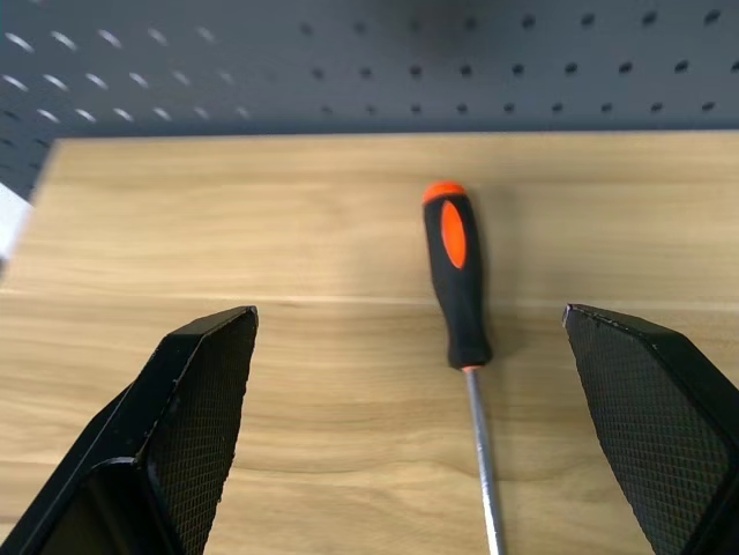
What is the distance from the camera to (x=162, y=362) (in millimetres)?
69

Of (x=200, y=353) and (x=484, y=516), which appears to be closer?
(x=200, y=353)

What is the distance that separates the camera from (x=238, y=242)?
24.3 centimetres

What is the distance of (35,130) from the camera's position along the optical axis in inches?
12.60

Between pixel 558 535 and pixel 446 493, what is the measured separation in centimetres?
4.4

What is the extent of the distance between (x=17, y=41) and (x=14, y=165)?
0.140m

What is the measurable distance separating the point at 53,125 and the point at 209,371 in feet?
1.085

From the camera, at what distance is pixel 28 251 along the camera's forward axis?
25.9 centimetres

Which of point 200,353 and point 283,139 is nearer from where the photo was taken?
point 200,353

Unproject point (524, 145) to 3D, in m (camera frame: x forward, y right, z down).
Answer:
(0.237, 0.082, -0.072)

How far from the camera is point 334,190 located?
0.246 metres

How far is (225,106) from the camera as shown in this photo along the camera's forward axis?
0.283 meters

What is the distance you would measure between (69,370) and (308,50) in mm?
206

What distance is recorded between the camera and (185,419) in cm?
6.6

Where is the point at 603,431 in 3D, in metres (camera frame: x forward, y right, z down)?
(0.087, 0.045, 0.029)

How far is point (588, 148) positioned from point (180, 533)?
243 mm

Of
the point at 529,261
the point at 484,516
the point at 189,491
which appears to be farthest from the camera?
the point at 529,261

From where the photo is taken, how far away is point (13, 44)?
257 mm

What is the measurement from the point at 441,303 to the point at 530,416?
6.1cm

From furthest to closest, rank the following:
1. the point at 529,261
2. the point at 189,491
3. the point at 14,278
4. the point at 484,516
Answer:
1. the point at 14,278
2. the point at 529,261
3. the point at 484,516
4. the point at 189,491

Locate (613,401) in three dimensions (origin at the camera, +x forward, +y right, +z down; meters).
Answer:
(0.082, 0.045, 0.022)

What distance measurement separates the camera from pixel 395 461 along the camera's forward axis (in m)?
0.190

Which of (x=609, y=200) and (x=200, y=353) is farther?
(x=609, y=200)
